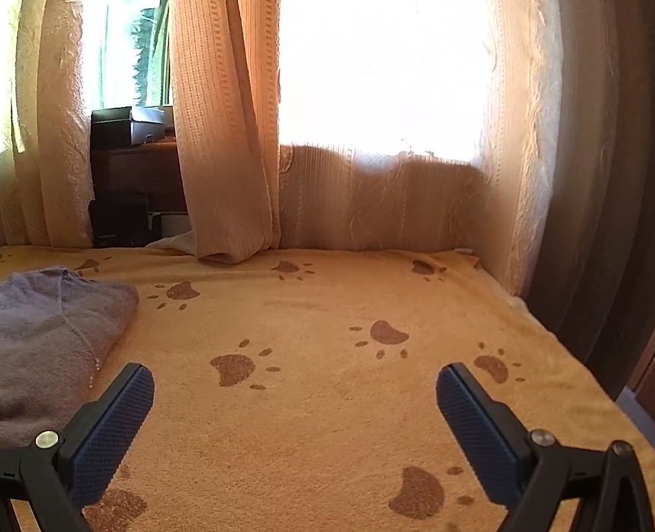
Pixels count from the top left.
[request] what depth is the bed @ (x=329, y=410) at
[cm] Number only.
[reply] 24.7
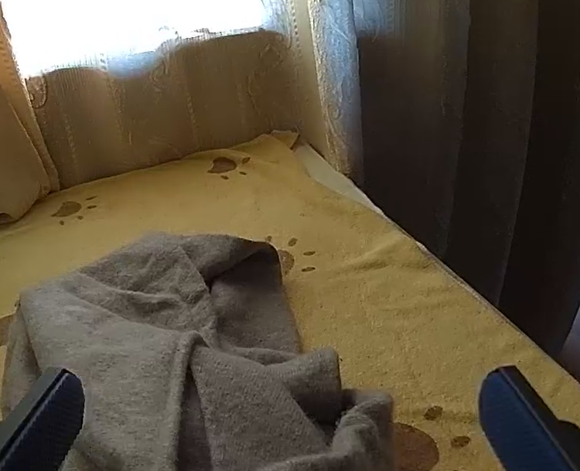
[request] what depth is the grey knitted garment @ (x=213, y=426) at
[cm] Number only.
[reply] 18.3
